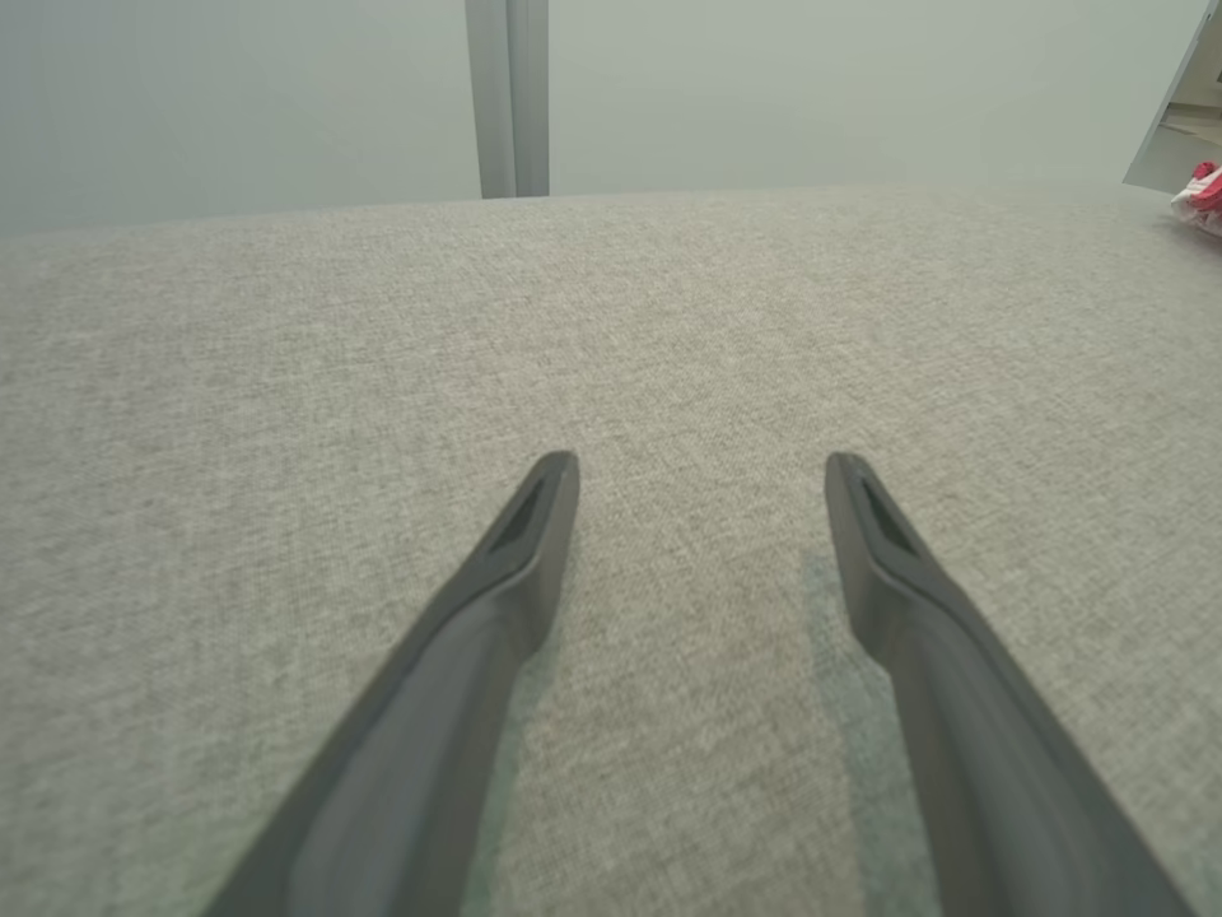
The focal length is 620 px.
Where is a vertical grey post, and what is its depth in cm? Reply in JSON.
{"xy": [498, 94], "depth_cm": 52.8}
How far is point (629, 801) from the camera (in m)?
0.080
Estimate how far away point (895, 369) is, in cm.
17.0
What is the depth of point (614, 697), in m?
0.090
